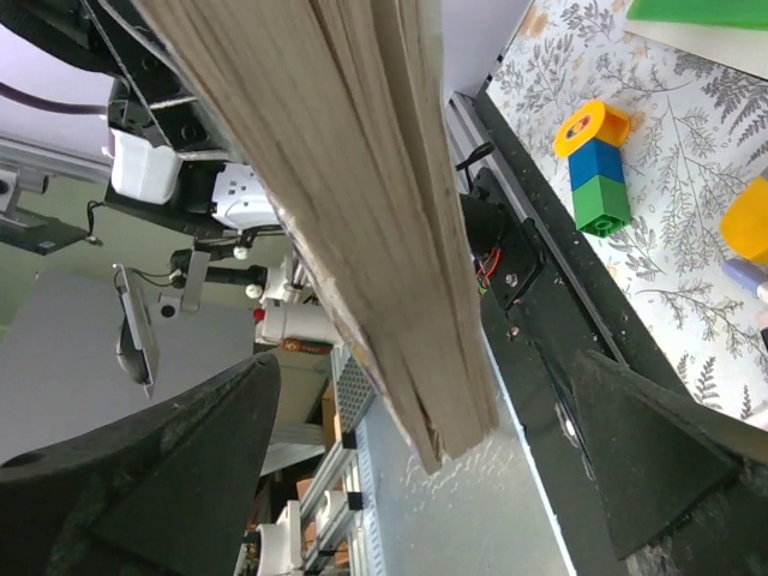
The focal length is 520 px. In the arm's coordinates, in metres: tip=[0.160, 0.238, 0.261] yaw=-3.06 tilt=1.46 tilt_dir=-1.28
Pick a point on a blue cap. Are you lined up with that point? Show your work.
Blue cap: pixel (750, 276)
Spot straight below the gripper: (425, 357)
Error right in the picture: about -0.031 m (as if seen from straight overhead; perspective puts the point's pixel right of the landing spot)
Error up in the picture: about 0.103 m
Picture right, in the arm's axes = (cos(yaw), sin(yaw)) = (cos(-3.06), sin(-3.06)) = (-0.997, -0.082)
Picture up, in the arm's axes = (-sin(yaw), cos(yaw)) = (0.082, -0.997)
Move = error right * picture right + error up * picture up = -0.031 * (-0.997, -0.082) + 0.103 * (0.082, -0.997) = (0.039, -0.100) m
Target = tip + move = (0.160, 0.238) + (0.039, -0.100) = (0.199, 0.138) m
Distance to move = sqrt(0.039^2 + (-0.100)^2) = 0.107 m
Lined up (within 0.02 m)? 0.107 >= 0.02, so no
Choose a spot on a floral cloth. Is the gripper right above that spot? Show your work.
Floral cloth: pixel (721, 125)
Spot straight below the gripper: (425, 357)
Error right in the picture: about -0.023 m (as if seen from straight overhead; perspective puts the point's pixel right of the landing spot)
Error up in the picture: about 0.225 m
Picture right, in the arm's axes = (cos(yaw), sin(yaw)) = (cos(-3.06), sin(-3.06)) = (-0.997, -0.082)
Picture up, in the arm's axes = (-sin(yaw), cos(yaw)) = (0.082, -0.997)
Move = error right * picture right + error up * picture up = -0.023 * (-0.997, -0.082) + 0.225 * (0.082, -0.997) = (0.041, -0.222) m
Target = tip + move = (0.160, 0.238) + (0.041, -0.222) = (0.201, 0.016) m
Distance to move = sqrt(0.041^2 + (-0.222)^2) = 0.226 m
Lined up (within 0.02 m)? 0.226 >= 0.02, so no
